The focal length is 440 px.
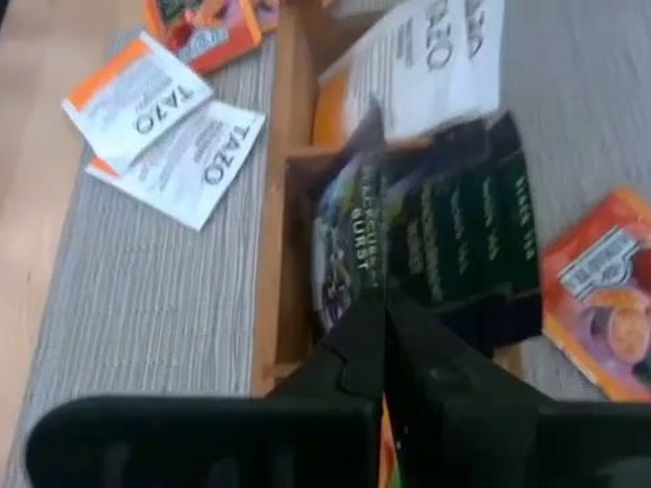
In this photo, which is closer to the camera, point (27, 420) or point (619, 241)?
point (619, 241)

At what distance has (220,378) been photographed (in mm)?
187

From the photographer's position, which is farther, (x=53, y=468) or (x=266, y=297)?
(x=266, y=297)

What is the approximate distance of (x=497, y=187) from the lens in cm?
11.9

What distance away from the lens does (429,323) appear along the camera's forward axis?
0.085m

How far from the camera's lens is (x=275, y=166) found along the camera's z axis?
0.158 meters

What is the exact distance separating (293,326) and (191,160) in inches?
4.60

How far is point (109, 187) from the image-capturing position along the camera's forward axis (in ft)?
0.777

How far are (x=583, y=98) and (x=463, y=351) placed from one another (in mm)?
177

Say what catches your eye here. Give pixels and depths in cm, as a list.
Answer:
- white sachet (434, 61): 14.7 cm
- dark green-printed tea sachet (441, 232): 12.5 cm

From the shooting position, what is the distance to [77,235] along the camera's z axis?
23.1 cm

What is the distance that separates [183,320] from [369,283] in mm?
105

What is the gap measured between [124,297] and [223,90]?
11.9 centimetres

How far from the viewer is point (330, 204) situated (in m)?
0.155

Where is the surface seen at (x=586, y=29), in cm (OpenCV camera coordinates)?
(12.7, -10.5, 20.9)

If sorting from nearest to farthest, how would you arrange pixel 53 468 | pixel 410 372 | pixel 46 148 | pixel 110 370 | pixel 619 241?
pixel 53 468
pixel 410 372
pixel 619 241
pixel 110 370
pixel 46 148

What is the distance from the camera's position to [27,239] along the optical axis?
23.8 cm

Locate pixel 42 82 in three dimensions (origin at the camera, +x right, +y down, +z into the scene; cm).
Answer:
(-17.8, -10.2, 28.2)
